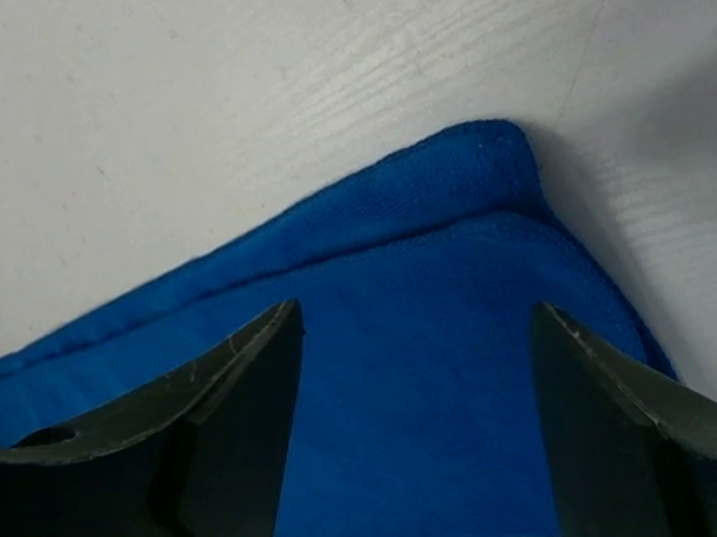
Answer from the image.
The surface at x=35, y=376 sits 17.3 inches from the camera.
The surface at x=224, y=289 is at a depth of 11.2 inches.
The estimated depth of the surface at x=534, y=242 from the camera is 7.1 inches.
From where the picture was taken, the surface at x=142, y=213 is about 11.6 inches away.
